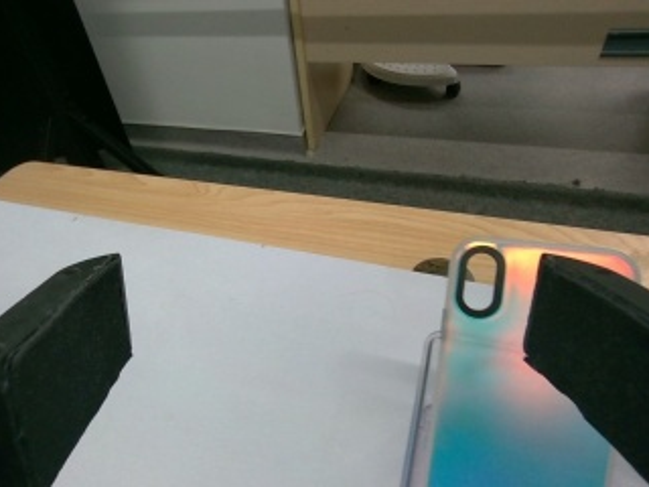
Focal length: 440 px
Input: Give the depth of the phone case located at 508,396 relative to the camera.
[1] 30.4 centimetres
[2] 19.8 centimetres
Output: [2] 19.8 centimetres
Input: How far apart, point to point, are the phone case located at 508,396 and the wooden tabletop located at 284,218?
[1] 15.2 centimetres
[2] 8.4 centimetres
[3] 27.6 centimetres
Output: [3] 27.6 centimetres
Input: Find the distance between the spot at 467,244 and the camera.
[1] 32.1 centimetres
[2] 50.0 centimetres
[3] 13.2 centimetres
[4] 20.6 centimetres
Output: [4] 20.6 centimetres
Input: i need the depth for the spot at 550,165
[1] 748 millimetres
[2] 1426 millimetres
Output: [2] 1426 millimetres
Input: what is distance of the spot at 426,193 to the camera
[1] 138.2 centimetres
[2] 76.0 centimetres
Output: [1] 138.2 centimetres
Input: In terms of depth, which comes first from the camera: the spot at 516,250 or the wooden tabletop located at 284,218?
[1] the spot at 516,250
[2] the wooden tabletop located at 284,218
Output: [1] the spot at 516,250
